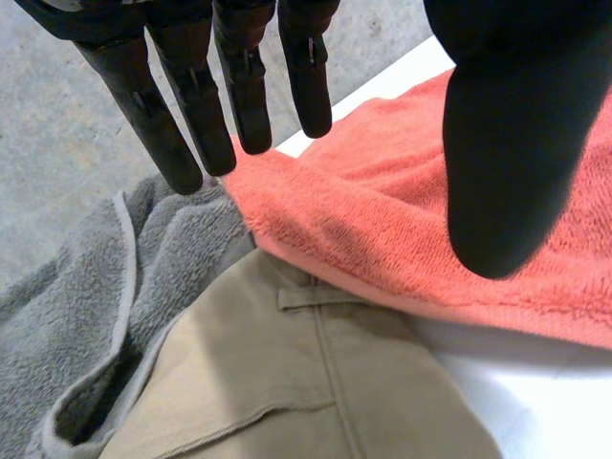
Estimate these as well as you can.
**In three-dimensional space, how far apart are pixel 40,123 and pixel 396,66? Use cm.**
56.4

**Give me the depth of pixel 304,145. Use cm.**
59.5

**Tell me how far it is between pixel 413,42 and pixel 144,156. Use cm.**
52.4

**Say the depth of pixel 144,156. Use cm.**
55.0

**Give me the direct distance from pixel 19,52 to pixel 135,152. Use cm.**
17.1

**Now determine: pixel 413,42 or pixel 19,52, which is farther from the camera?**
pixel 413,42

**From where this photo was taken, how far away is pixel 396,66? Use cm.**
67.3

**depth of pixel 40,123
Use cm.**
48.6

